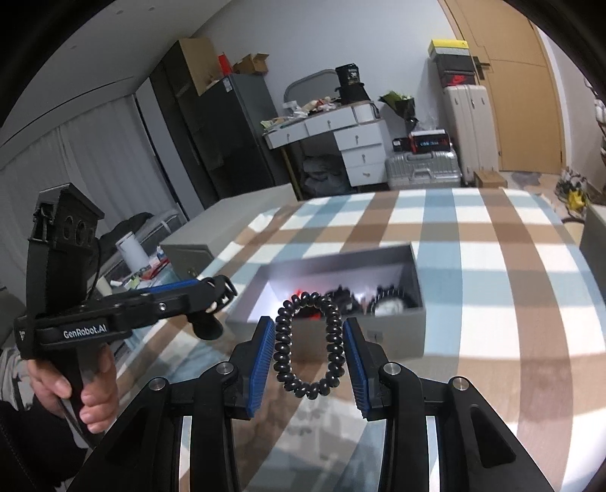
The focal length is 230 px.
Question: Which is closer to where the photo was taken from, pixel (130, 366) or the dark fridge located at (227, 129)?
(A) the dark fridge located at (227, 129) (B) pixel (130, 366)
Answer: B

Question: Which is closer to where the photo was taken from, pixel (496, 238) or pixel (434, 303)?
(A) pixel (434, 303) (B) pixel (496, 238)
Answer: A

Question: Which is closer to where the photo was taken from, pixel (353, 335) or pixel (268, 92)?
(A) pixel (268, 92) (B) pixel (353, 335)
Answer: B

